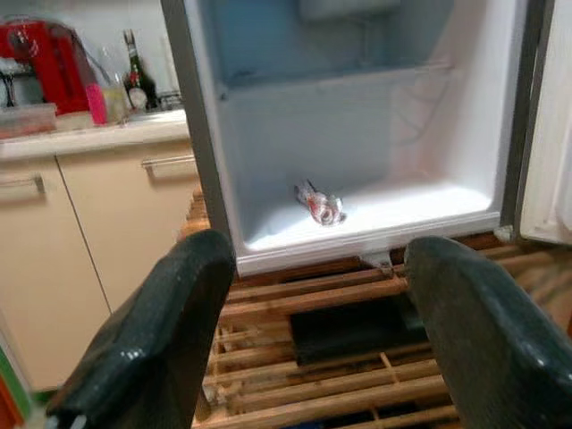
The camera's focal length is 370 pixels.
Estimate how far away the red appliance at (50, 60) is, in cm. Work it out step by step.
Real size: about 17.4 cm
Edge pixels: (35, 76), (76, 36)
Apparent size = sqrt((76 - 35)^2 + (76 - 36)^2) = 57 px
Depth = focal length * real size / apparent size = 370 * 17.4 / 57 = 112.9 cm
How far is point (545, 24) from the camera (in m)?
0.371
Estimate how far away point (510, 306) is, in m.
0.064
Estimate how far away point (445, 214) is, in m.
0.488
